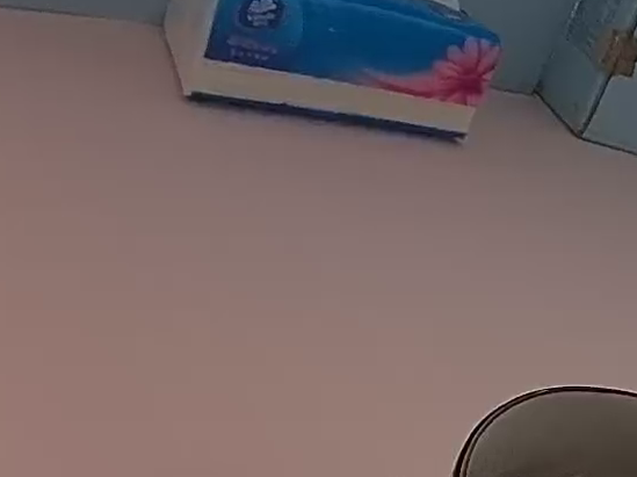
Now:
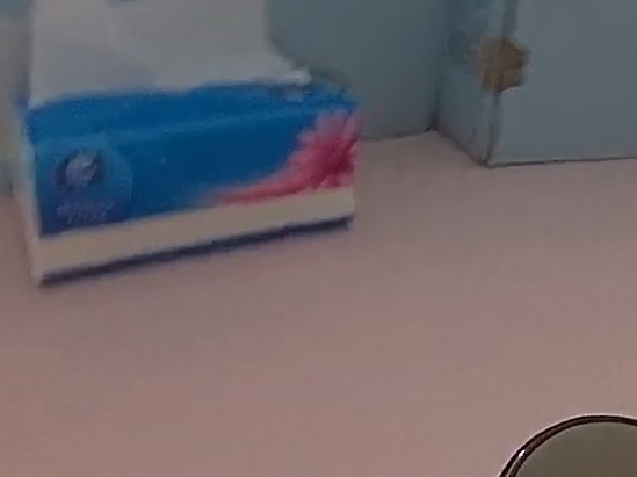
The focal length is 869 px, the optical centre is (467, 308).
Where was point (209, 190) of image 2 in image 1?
[359, 69]
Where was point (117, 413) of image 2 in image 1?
[250, 216]
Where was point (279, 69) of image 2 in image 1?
out of view
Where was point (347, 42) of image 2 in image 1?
out of view
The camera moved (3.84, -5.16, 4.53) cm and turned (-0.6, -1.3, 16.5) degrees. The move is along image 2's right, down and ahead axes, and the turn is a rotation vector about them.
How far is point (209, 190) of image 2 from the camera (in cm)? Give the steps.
In image 1: (359, 69)
Lens distortion: too large to triangulate
Depth by eye ≈ 37.1 cm
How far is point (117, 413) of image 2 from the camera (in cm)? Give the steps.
In image 1: (250, 216)
Lens distortion: too large to triangulate
Depth by eye ≈ 28.5 cm
